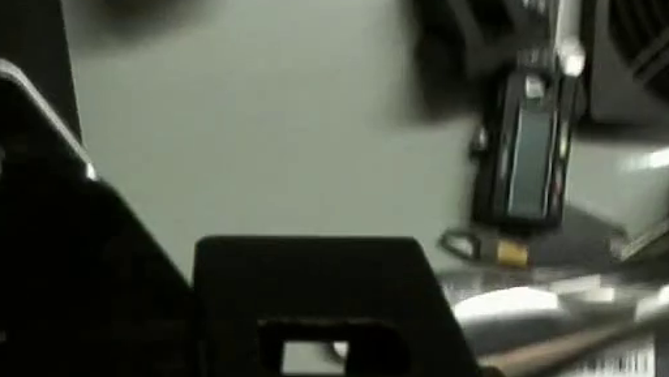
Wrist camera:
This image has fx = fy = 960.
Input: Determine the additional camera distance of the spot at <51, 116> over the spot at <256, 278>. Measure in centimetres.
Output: About 15.3 centimetres
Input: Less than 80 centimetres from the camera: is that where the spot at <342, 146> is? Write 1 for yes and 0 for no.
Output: 1
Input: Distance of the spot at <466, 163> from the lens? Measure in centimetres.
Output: About 39.4 centimetres
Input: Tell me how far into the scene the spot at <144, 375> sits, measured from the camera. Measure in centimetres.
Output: About 32.8 centimetres
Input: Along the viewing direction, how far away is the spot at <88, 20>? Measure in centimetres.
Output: About 36.2 centimetres
